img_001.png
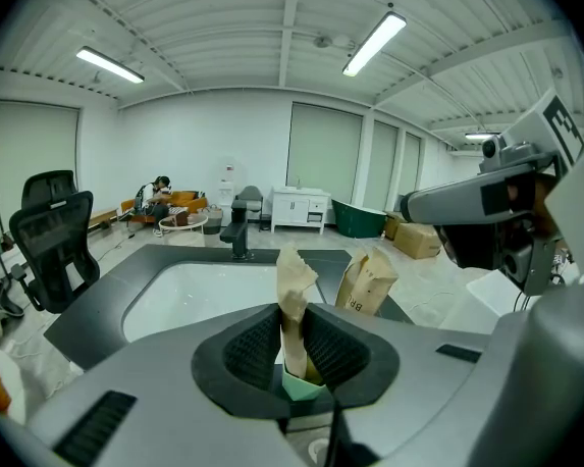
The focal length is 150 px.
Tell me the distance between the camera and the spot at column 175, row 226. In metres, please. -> Relative to the camera, the spot at column 175, row 226 sits at a depth of 1.70 meters.
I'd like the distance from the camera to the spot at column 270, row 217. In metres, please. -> The spot at column 270, row 217 has a depth from the camera of 3.23 meters.
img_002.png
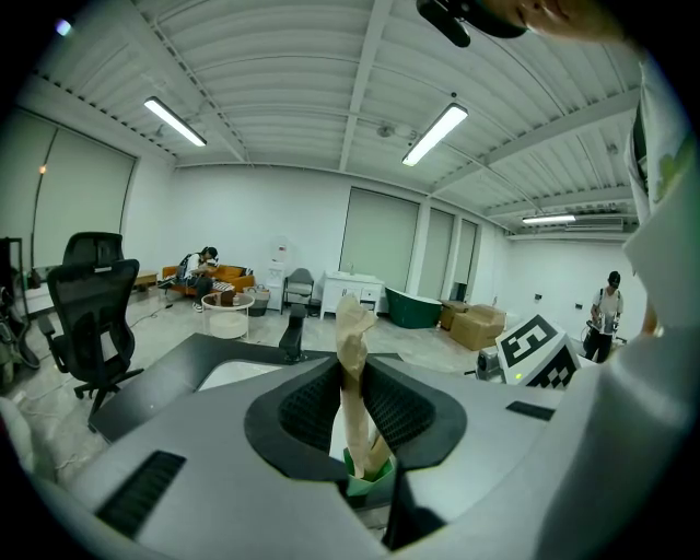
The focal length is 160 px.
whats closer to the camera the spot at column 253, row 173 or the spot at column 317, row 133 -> Between the spot at column 253, row 173 and the spot at column 317, row 133, the one closer to the camera is the spot at column 317, row 133.
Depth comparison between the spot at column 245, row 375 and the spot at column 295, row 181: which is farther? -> Between the spot at column 245, row 375 and the spot at column 295, row 181, the one lying at greater depth is the spot at column 295, row 181.
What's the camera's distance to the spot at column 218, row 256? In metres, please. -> The distance between the lens and the spot at column 218, row 256 is 3.00 meters.
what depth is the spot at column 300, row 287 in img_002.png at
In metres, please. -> The camera sees the spot at column 300, row 287 in img_002.png at a depth of 3.06 meters.
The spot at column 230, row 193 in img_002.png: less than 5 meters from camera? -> Yep.
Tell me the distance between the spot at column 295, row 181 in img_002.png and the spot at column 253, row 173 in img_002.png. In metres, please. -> Between the spot at column 295, row 181 in img_002.png and the spot at column 253, row 173 in img_002.png, the distance is 0.98 meters.
